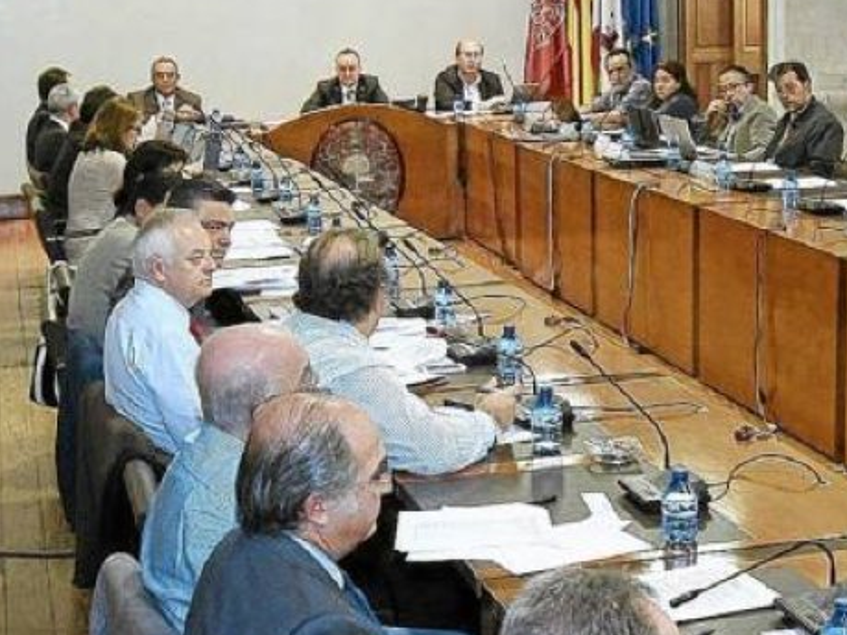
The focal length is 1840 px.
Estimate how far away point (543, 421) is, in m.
3.821
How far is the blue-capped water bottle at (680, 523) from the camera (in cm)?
309.6
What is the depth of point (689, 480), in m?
3.359
